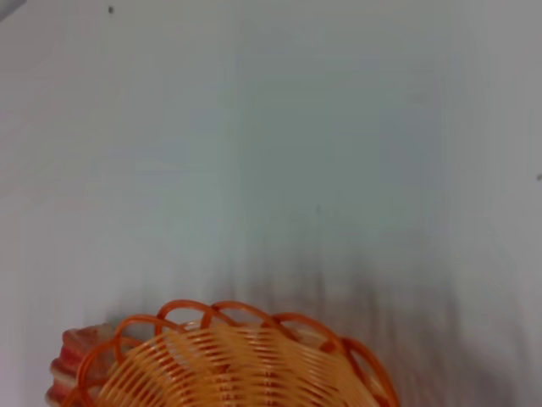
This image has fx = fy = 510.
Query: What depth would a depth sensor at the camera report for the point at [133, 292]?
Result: 31.4cm
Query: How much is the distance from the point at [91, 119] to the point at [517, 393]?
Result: 30.3cm
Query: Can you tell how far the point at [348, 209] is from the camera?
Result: 22.7cm
